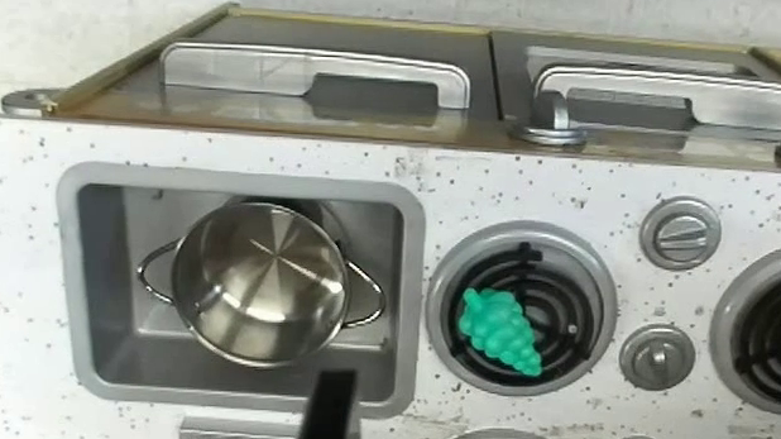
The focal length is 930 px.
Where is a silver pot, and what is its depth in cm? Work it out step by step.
Location: (260, 282)
Edges: (197, 222), (322, 347)
Size in pixels = √((322 − 197)² + (347 − 222)²) = 177 px
Physical size ≈ 13.0 cm
Distance from the camera = focal length × physical size ÷ size in pixels = 930 × 13.0 ÷ 177 = 68.3 cm
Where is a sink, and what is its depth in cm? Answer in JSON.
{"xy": [102, 272], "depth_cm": 67.6}
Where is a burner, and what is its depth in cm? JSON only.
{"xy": [574, 310], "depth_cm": 63.2}
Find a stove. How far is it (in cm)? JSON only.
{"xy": [650, 411], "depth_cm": 67.4}
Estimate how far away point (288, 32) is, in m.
1.011
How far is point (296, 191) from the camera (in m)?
0.621
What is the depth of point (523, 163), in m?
0.610
